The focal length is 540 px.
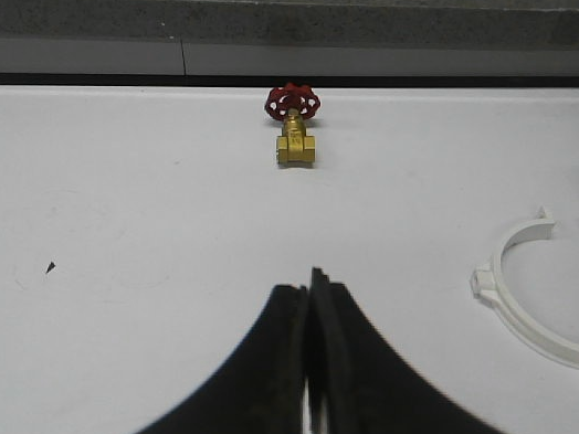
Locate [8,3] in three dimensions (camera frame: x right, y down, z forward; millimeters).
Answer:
(-254, -193, 495)

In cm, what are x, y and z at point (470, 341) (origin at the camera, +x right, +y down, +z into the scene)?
(12.5, 8.6, 37.7)

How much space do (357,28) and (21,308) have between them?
38.1 centimetres

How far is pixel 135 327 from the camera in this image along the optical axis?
1.247ft

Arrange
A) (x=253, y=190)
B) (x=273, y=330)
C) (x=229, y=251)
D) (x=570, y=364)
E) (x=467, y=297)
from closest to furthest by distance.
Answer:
(x=273, y=330)
(x=570, y=364)
(x=467, y=297)
(x=229, y=251)
(x=253, y=190)

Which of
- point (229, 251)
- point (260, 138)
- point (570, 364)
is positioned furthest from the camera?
point (260, 138)

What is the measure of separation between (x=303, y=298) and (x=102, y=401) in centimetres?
27.7

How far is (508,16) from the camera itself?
51.9cm

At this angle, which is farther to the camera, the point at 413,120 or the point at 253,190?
the point at 413,120

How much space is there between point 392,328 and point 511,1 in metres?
0.343

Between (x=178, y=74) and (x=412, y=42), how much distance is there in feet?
0.806

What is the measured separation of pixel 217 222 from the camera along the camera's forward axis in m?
0.447

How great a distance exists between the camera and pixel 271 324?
102 mm

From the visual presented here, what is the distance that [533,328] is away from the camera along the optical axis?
0.366 meters

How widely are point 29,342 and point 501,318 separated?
32.4 cm

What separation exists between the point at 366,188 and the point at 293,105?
11.0cm

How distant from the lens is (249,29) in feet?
1.721

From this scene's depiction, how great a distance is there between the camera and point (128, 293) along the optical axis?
399mm

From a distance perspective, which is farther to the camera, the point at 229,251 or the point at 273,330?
the point at 229,251

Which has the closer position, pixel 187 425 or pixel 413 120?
pixel 187 425

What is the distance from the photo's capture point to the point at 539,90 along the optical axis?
1.894ft

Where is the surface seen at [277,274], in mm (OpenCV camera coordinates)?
(-9, 43, 413)

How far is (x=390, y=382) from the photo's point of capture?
3.10 inches
